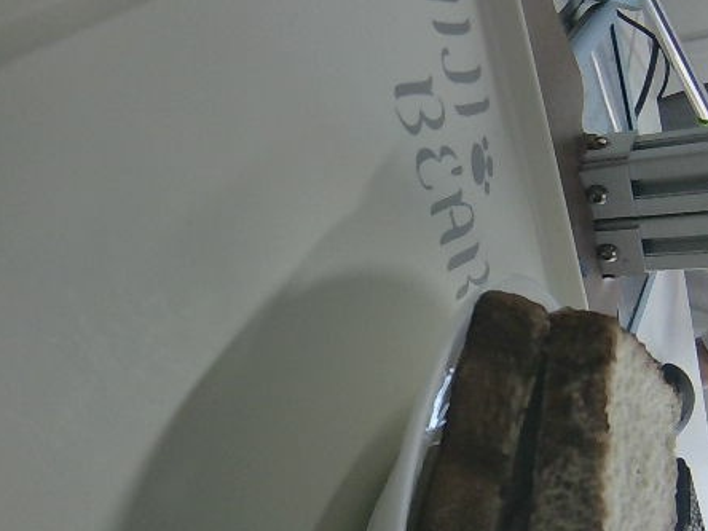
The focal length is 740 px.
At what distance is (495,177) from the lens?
11.17 inches

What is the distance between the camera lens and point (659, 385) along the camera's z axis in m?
0.198

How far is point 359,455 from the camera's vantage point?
198 millimetres

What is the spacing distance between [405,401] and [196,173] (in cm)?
10.1

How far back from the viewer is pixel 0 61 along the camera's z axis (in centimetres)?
11.8

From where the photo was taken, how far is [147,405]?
0.138 m

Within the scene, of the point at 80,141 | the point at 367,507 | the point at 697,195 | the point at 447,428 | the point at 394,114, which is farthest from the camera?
the point at 697,195

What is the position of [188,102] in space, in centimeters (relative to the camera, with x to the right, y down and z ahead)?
(-3.4, -3.3, 15.2)

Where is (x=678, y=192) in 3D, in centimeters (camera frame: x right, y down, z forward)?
(15.1, -3.4, 35.6)

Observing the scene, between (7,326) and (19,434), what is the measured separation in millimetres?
18

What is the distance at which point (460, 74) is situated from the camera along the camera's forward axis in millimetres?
262

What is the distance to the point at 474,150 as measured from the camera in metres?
0.268

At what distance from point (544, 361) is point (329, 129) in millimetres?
79

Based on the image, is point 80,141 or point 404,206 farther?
point 404,206

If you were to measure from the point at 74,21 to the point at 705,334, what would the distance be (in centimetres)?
147.8

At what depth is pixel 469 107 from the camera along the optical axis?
0.267 m

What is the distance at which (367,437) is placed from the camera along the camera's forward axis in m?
0.201

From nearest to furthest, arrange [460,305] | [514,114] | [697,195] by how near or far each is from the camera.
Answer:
[460,305], [514,114], [697,195]

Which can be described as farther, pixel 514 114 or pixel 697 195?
pixel 697 195

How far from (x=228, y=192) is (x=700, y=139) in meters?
0.271

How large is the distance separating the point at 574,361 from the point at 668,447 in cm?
5.9

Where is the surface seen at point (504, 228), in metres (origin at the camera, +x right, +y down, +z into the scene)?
(0.058, -0.014, 0.289)

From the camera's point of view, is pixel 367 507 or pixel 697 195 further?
pixel 697 195
